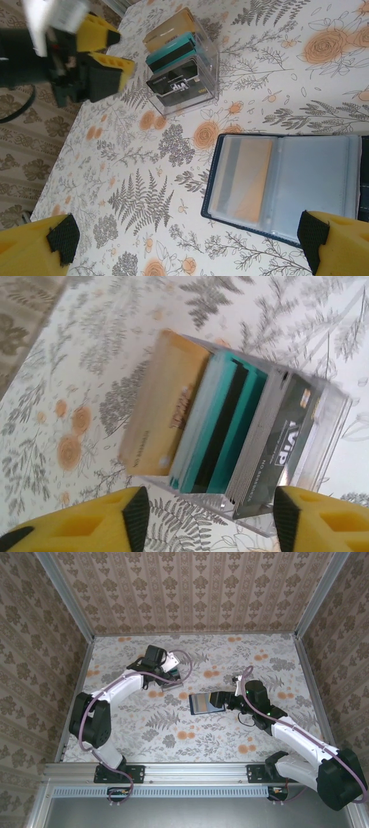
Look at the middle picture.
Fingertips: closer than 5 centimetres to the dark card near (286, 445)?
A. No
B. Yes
A
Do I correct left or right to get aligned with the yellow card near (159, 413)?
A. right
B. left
B
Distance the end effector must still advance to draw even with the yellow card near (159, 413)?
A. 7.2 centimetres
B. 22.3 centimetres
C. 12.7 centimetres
A
